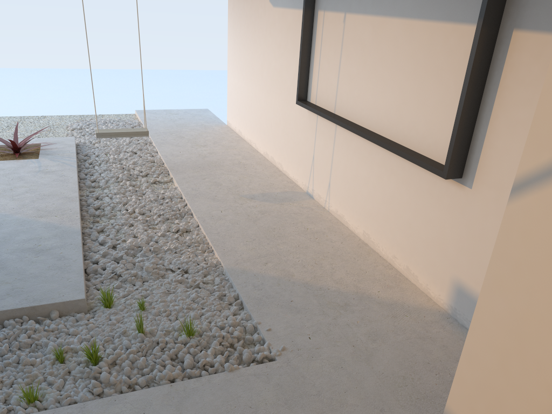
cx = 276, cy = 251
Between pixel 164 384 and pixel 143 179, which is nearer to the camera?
pixel 164 384

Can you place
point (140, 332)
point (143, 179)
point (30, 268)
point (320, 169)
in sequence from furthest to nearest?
1. point (143, 179)
2. point (320, 169)
3. point (30, 268)
4. point (140, 332)

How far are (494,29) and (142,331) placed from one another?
7.15 ft

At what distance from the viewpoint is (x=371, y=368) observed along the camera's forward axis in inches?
89.1

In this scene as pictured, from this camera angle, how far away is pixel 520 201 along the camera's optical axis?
118 centimetres

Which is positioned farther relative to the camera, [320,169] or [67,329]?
[320,169]

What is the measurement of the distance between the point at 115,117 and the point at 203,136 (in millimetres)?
1665

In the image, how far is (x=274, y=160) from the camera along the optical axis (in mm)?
4944

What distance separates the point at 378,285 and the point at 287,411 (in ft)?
3.92

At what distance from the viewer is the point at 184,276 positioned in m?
2.97

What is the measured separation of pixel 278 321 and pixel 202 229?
48.3 inches

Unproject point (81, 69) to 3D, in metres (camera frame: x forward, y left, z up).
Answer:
(14.63, 5.99, 5.60)

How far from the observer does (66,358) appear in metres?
2.22

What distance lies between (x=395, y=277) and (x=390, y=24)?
60.7 inches

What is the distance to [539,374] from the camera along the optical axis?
119 centimetres

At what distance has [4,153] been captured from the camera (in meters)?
4.79

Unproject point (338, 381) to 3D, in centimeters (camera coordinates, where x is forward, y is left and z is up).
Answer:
(217, -28, -59)

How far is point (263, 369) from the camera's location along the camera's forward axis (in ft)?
7.26

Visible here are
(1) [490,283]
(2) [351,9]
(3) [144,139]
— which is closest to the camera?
(1) [490,283]

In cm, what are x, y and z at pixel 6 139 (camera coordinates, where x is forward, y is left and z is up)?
(502, 285, 118)

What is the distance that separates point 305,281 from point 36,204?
216cm

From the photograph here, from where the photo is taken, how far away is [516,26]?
207 cm

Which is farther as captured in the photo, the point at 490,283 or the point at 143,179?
the point at 143,179
